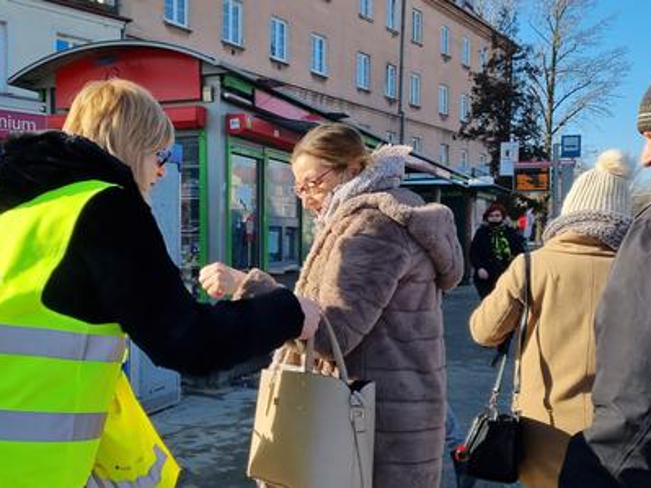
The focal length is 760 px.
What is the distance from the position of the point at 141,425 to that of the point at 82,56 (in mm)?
6055

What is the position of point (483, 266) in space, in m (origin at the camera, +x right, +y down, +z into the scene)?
(1.92, 0.28, 9.45)

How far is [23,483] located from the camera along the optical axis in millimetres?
1437

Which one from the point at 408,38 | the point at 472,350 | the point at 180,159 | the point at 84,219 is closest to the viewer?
the point at 84,219

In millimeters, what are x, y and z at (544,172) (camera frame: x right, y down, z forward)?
(3674, -1211, 13152)

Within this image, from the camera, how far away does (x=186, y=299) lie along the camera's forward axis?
1558 mm

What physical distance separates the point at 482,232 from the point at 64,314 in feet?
28.0

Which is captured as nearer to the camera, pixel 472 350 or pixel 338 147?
pixel 338 147

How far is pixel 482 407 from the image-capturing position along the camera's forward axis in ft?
20.3

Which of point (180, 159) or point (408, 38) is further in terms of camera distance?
point (408, 38)

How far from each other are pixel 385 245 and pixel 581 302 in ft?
2.28

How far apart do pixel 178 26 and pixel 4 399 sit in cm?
1906

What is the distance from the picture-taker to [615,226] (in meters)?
2.57

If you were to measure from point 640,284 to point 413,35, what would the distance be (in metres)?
30.8

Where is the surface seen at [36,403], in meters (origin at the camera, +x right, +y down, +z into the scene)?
(-0.56, 0.31, 1.44)

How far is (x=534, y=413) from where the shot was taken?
258 cm

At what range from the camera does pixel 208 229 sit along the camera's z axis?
272 inches

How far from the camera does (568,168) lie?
12.7m

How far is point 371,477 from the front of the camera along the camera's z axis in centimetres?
219

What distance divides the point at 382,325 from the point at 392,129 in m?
28.1

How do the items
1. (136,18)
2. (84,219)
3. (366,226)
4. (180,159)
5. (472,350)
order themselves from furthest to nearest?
(136,18) → (472,350) → (180,159) → (366,226) → (84,219)

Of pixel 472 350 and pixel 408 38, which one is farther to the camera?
pixel 408 38

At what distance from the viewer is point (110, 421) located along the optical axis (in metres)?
1.66
